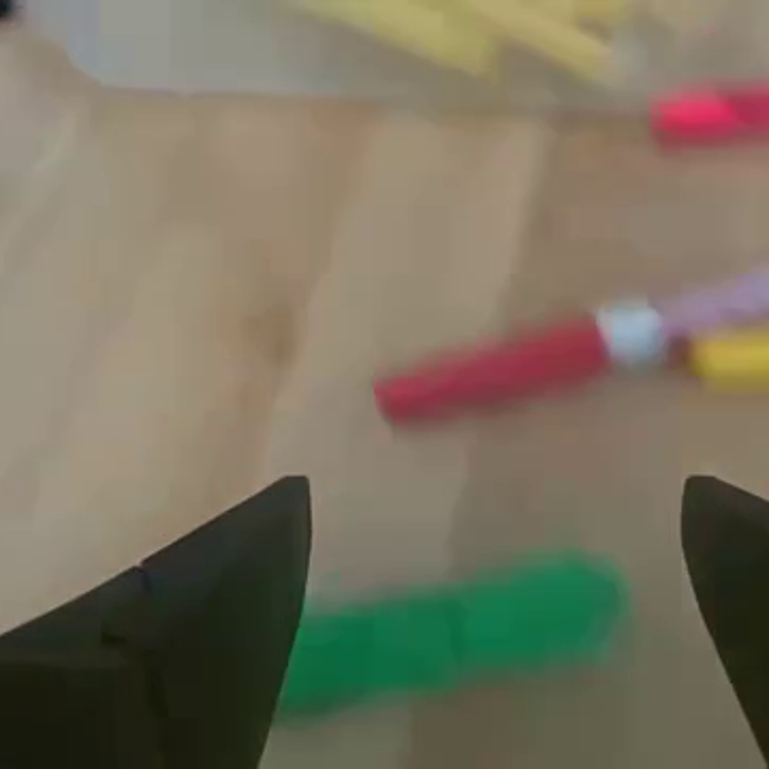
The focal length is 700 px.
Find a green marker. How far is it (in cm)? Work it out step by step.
Location: (453, 629)
Edge pixels: (442, 585), (459, 684)
Span in the image = √((459 − 442)² + (684 − 585)²) = 100 px
Real span ≈ 1.6 cm
Distance = focal length × real span / span in the image = 700 × 1.6 / 100 = 11.2 cm
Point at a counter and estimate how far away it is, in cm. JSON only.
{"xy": [82, 321], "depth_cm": 15.9}
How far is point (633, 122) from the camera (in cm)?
16.0
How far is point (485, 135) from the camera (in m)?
0.164
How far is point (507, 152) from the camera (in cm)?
16.2
